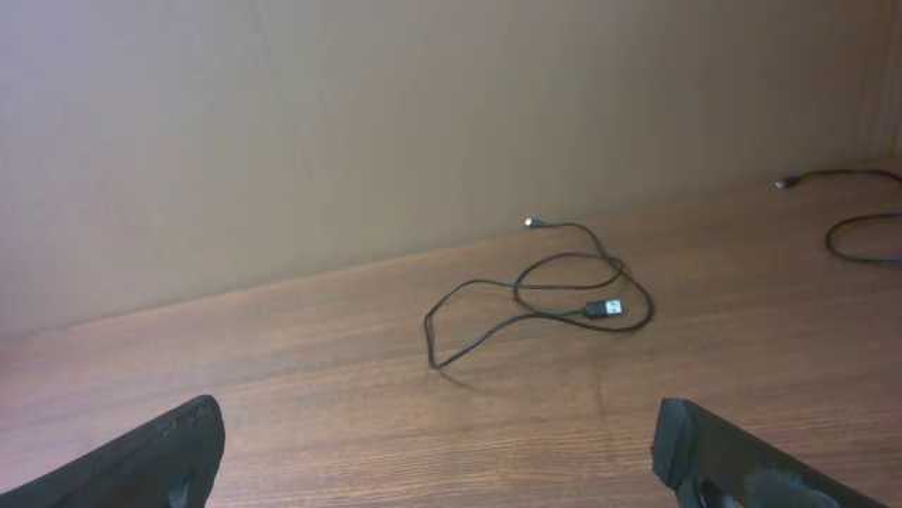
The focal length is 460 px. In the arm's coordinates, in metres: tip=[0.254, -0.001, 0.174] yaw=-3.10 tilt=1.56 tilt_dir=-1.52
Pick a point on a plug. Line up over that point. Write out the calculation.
Plug: at (599, 309)
Spot straight below the gripper: below the image
Offset right in the image ≈ 0.097 m
Offset up in the image ≈ 0.288 m
Image right, in the arm's axes = (cos(yaw), sin(yaw)) = (cos(-3.10), sin(-3.10)) = (-0.999, -0.042)
Image up, in the arm's axes = (-sin(yaw), cos(yaw)) = (0.042, -0.999)
Move = offset right × image right + offset up × image up = 0.097 × (-0.999, -0.042) + 0.288 × (0.042, -0.999) = (-0.085, -0.292) m
New position = tip + move = (0.254, -0.001) + (-0.085, -0.292) = (0.169, -0.293) m
Length of the move = √((-0.085)² + (-0.292)²) = 0.304 m
Lined up before moving (within 0.02 m)? 0.304 ≥ 0.02, so no
